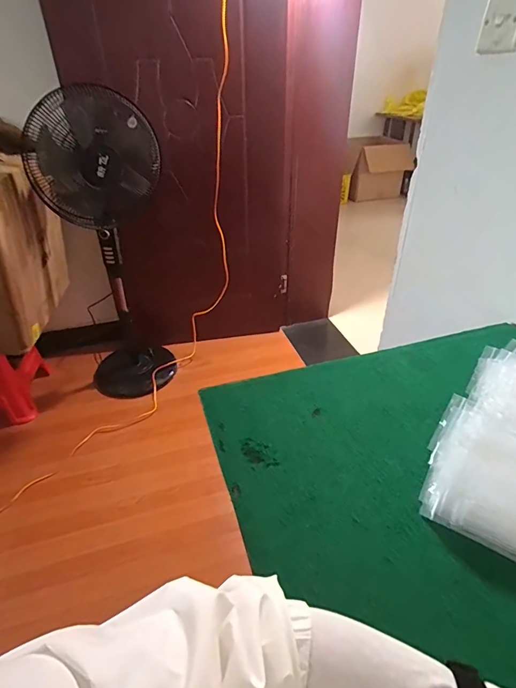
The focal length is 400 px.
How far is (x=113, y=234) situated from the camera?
1.349m

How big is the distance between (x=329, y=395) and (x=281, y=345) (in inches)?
55.82

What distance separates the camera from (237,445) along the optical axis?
0.526 metres

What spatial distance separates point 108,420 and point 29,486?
33.4cm

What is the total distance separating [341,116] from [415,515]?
5.133 ft

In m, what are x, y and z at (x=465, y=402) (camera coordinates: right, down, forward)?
(0.265, 0.075, 0.504)

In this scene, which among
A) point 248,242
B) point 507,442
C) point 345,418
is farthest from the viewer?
point 248,242

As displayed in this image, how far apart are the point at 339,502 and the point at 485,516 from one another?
0.501 ft

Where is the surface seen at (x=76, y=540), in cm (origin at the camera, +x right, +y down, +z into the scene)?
(-55.1, 59.7, 119.9)

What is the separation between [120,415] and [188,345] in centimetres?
47.5

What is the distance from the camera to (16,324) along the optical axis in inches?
50.53

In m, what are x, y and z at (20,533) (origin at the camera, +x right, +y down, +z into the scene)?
(-0.723, 0.577, 1.202)

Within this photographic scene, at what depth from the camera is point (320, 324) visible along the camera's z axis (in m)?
2.062

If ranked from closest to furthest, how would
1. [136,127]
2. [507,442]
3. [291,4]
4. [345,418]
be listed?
1. [507,442]
2. [345,418]
3. [136,127]
4. [291,4]

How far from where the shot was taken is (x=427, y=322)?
3.175 ft

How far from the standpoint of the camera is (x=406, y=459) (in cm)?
50.2

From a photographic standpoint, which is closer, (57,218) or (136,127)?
(136,127)

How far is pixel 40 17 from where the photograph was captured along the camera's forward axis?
3.663 ft

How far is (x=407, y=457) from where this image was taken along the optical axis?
504 millimetres

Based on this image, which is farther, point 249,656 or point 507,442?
point 507,442

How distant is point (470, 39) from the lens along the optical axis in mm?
731

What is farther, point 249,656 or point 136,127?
point 136,127

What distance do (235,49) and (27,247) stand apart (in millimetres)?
924
